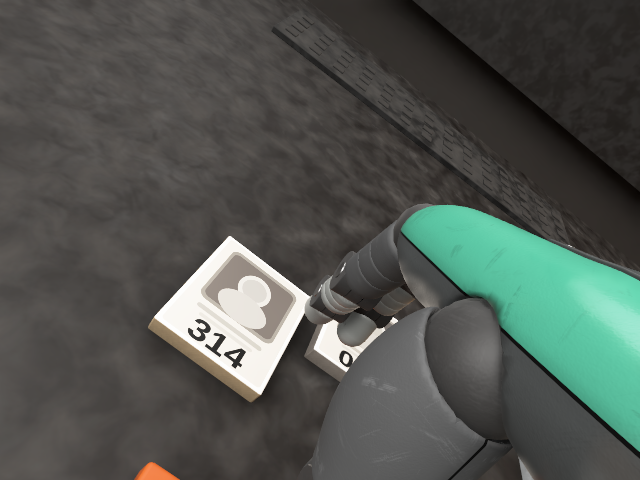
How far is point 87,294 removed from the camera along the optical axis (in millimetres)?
391

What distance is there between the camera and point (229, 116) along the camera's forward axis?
26.73 inches

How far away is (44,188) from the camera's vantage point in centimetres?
43.1

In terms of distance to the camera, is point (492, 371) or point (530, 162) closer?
point (492, 371)

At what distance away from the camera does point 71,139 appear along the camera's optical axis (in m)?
0.48

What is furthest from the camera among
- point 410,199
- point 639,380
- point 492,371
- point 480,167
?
point 480,167

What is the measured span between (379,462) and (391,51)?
172.9 cm

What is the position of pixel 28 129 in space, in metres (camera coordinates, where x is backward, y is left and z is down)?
(-0.462, 0.308, -0.117)

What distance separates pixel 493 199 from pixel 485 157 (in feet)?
0.66

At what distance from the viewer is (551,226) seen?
1160 millimetres

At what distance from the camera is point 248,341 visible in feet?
1.40

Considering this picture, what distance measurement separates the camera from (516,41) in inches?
56.08

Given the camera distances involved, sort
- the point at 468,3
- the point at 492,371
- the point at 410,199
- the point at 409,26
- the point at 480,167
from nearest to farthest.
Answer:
1. the point at 492,371
2. the point at 410,199
3. the point at 480,167
4. the point at 468,3
5. the point at 409,26

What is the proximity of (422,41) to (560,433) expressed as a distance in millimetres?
1724

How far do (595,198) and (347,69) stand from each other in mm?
1289

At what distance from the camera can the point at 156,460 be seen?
1.122 feet

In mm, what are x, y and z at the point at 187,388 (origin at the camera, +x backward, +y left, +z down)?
(-389, 118, 132)

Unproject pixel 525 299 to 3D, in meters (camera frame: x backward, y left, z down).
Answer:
(-0.086, -0.040, 0.012)

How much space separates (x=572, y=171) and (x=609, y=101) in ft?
1.07

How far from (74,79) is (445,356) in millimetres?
604

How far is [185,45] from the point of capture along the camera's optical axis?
0.73 metres

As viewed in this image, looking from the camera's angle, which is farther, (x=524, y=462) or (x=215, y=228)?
(x=215, y=228)

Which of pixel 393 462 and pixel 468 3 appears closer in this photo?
pixel 393 462
